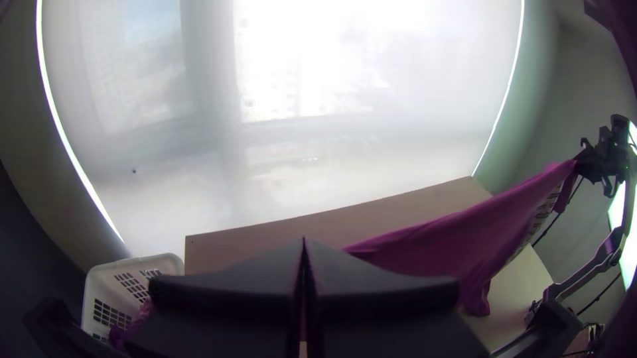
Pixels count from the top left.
the spot at column 286, row 182 z distance from camera:
77.4 cm
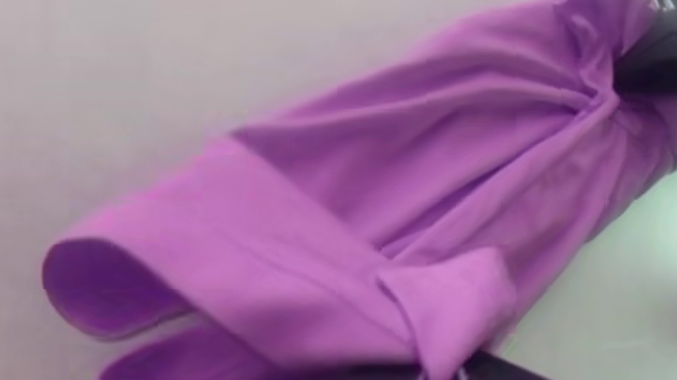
the spot at column 46, row 313 z distance from camera:
15.3 cm
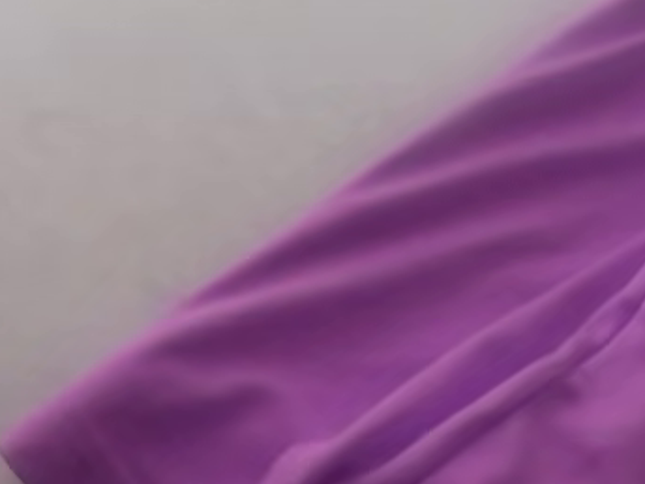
the t-shirt located at column 540, row 252 z distance from camera:
20.9 cm
